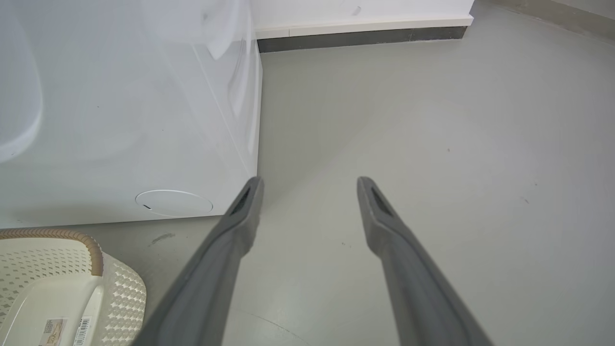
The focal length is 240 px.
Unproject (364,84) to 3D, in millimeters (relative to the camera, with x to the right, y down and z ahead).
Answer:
(167, -243, 676)

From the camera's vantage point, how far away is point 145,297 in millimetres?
364

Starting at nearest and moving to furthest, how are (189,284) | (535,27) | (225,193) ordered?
(189,284), (225,193), (535,27)

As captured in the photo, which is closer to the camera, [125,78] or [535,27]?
[125,78]

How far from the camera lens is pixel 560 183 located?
46.9 centimetres

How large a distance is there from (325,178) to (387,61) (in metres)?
0.465

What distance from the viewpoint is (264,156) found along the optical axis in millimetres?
554

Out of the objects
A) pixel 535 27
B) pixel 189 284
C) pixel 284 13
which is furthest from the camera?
pixel 535 27

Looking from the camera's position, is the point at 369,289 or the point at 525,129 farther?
the point at 525,129

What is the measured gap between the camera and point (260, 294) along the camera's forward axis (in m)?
0.393

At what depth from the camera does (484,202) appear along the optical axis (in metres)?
0.461

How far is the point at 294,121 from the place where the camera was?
61.4cm

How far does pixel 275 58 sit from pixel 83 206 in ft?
2.104

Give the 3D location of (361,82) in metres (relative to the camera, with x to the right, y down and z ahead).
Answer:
(0.159, -0.250, 0.681)

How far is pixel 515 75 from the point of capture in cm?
66.8

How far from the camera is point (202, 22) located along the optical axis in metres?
0.255

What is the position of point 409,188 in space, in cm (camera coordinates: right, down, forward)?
(21.3, 3.8, 48.8)

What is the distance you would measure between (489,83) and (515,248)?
479mm

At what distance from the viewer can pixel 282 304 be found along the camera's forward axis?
382 mm

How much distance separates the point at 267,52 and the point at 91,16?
2.316 feet

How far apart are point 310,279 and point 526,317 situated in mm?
341

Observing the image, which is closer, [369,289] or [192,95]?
[192,95]

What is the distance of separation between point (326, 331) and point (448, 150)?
0.450 meters
